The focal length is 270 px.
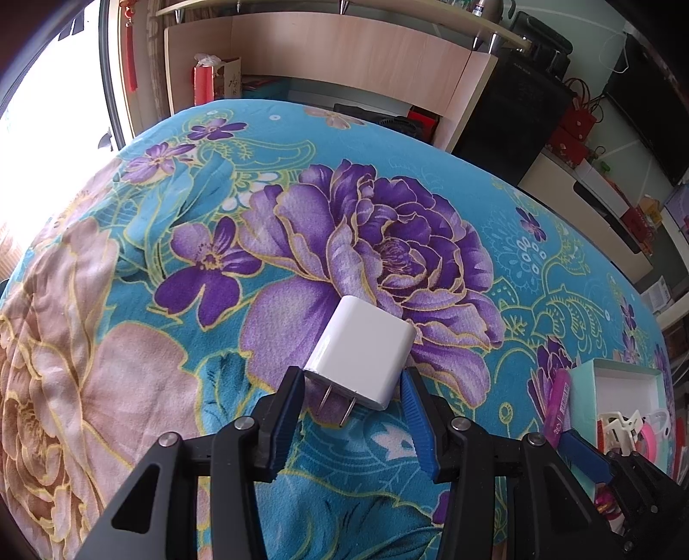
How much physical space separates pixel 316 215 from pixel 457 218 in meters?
0.124

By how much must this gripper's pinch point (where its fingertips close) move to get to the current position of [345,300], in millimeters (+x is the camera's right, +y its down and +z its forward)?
(-2, -37, 1)

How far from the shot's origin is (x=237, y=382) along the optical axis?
0.382 feet

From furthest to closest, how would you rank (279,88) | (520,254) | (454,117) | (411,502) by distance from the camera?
(279,88) > (454,117) > (520,254) > (411,502)

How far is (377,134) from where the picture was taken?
26.4 cm

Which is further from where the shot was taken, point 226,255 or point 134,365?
point 226,255

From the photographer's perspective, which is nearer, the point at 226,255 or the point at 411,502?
the point at 411,502

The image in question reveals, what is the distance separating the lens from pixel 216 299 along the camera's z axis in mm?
133

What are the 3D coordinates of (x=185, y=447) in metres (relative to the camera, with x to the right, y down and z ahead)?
(-0.052, 0.045, 0.063)

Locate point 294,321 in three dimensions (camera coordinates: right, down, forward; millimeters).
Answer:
(-29, 9, 139)

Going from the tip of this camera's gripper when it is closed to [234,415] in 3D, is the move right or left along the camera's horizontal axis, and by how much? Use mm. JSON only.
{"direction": "left", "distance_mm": 53}

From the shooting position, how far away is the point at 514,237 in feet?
0.715

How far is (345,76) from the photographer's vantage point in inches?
36.35

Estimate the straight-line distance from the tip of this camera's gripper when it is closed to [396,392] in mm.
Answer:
27

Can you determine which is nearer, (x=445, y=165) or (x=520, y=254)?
(x=520, y=254)

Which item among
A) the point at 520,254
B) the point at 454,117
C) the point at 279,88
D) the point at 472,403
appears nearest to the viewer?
the point at 472,403

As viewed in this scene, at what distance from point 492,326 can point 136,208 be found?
0.914 ft

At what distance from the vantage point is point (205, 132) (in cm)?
21.2

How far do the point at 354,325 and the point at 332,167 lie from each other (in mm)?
160

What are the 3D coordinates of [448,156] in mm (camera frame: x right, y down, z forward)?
(123, -183, 275)

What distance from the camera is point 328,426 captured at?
4.58 inches

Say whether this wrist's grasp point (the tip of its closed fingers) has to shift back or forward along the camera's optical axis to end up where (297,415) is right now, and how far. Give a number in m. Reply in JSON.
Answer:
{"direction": "back", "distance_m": 0.033}

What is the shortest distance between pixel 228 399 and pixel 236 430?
49 millimetres

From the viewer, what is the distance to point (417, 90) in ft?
2.965

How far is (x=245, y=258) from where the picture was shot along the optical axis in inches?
5.83

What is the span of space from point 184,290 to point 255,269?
0.145 feet

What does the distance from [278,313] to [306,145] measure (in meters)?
0.181
